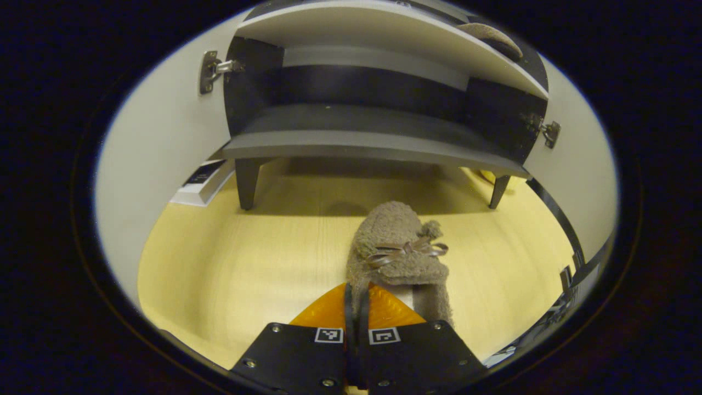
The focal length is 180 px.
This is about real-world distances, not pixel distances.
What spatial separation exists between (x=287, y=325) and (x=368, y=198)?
10.80 inches

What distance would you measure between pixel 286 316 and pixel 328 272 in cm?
8.8

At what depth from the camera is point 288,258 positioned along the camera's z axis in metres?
0.213

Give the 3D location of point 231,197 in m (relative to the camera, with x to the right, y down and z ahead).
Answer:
(-0.221, -0.005, 0.274)

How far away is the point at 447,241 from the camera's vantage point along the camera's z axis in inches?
9.95

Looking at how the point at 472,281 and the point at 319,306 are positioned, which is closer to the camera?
the point at 319,306

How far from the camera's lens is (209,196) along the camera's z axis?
0.259 metres

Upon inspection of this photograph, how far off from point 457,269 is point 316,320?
229 mm

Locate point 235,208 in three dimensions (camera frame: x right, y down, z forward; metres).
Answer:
(-0.198, 0.018, 0.256)

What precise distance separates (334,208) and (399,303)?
0.213 metres

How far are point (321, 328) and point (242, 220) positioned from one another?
0.775 feet

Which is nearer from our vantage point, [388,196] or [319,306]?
[319,306]

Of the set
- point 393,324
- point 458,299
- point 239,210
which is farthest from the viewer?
point 239,210

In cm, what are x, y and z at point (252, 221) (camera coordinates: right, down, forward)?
(-15.5, 3.9, 24.6)

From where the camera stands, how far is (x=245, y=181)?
0.223m

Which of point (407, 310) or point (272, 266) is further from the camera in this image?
point (272, 266)

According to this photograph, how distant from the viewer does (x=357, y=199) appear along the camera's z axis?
318 mm

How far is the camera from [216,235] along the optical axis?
0.210m

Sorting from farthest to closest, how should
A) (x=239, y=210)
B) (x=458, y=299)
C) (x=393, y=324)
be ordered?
(x=239, y=210) → (x=458, y=299) → (x=393, y=324)

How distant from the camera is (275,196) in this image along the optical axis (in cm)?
29.4

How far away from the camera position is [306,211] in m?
0.282

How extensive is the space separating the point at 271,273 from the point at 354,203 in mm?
189

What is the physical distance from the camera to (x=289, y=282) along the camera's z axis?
0.615 ft
